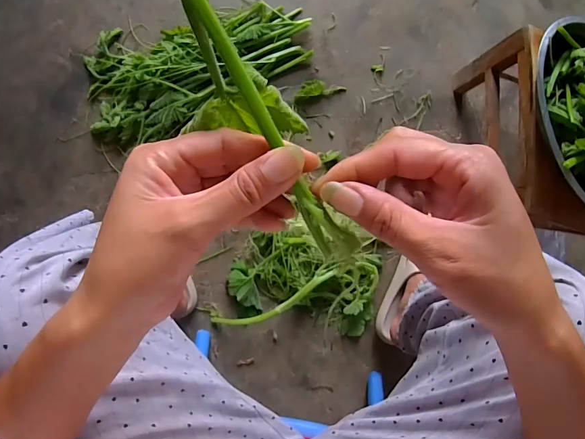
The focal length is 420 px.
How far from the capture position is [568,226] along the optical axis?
48.1 cm

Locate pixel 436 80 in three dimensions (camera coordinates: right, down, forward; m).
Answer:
(0.287, -0.277, 0.755)

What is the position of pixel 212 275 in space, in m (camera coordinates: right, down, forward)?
(-0.143, 0.100, 0.732)

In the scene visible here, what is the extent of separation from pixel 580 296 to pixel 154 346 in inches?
16.10

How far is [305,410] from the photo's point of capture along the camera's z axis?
76.6cm

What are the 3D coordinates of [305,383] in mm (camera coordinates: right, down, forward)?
(31, 313, 764)

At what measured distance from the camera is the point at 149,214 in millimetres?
172

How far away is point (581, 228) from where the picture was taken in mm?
483

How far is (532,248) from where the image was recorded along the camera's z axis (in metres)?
0.166

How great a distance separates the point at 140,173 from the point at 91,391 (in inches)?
5.76

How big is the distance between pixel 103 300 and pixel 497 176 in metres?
0.185

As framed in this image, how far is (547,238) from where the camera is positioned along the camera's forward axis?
0.722m

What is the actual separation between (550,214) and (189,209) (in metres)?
0.491

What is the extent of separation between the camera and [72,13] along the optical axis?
0.679 meters

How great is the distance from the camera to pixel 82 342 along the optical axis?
0.177 metres

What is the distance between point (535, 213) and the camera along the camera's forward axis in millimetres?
477
